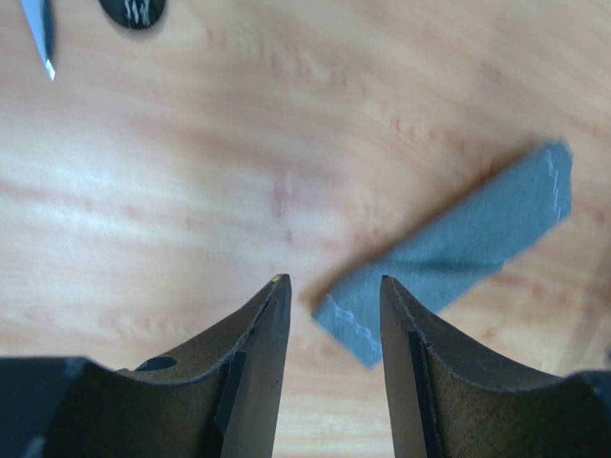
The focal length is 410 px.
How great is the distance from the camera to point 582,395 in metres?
0.032

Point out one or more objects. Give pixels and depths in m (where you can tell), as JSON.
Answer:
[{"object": "black spoon", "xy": [132, 9]}, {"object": "knife", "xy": [41, 28], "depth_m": 0.241}]

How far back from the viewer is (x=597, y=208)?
44.1cm

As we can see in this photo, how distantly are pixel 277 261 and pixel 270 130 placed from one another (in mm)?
102

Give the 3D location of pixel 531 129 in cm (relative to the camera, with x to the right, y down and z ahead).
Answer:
(21.6, -9.5, 37.9)

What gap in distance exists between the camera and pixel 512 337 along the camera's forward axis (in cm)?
45.2

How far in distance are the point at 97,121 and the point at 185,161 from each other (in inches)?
2.22

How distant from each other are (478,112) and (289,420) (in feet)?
1.069

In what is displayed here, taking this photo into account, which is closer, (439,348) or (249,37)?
(439,348)

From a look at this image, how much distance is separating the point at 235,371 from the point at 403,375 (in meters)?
0.043

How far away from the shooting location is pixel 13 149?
0.840ft

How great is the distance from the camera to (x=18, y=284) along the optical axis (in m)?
0.277

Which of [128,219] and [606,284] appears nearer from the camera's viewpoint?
[128,219]

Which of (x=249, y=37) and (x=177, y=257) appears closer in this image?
(x=249, y=37)

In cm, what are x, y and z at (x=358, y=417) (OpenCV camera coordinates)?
(5.3, 18.9, 40.7)

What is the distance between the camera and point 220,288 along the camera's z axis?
32.2 cm

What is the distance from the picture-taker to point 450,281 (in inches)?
14.25

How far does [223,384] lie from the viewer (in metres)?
0.063
